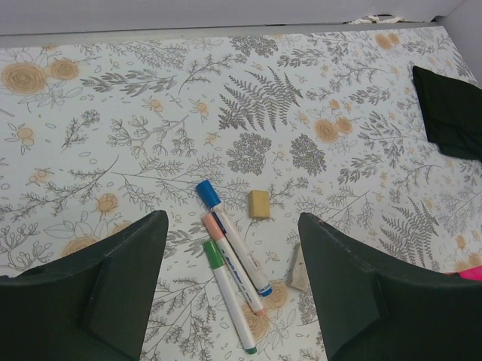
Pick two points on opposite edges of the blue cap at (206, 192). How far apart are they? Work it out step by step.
Actual size ≈ 2.9 cm
Opposite edges: (201, 183), (214, 205)
Size in pixels = √((214 - 201)² + (205 - 183)²) = 26 px
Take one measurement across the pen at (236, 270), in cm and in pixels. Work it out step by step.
Actual size ≈ 12.3 cm
Opposite edges: (205, 215), (261, 314)
Size in pixels = √((261 - 205)² + (314 - 215)²) = 114 px
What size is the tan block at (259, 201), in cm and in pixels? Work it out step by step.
Actual size ≈ 3.3 cm
Opposite edges: (259, 190), (259, 218)
Size in pixels = 218 - 190 = 28 px
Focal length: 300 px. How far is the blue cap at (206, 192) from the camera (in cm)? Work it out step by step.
Distance = focal length · actual size / size in pixels = 300 · 2.9 / 26 = 33.5 cm
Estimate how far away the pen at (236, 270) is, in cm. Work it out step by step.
Distance = focal length · actual size / size in pixels = 300 · 12.3 / 114 = 32.4 cm
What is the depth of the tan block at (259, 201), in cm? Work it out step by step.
Distance = focal length · actual size / size in pixels = 300 · 3.3 / 28 = 35.4 cm
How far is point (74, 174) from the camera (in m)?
0.298
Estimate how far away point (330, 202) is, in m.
0.405
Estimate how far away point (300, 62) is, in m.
0.474
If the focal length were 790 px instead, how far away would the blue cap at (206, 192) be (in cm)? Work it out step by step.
Distance = focal length · actual size / size in pixels = 790 · 2.9 / 26 = 88.1 cm
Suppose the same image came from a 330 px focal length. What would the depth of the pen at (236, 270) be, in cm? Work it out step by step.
Distance = focal length · actual size / size in pixels = 330 · 12.3 / 114 = 35.6 cm
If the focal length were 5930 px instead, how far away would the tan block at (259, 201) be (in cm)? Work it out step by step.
Distance = focal length · actual size / size in pixels = 5930 · 3.3 / 28 = 698.9 cm
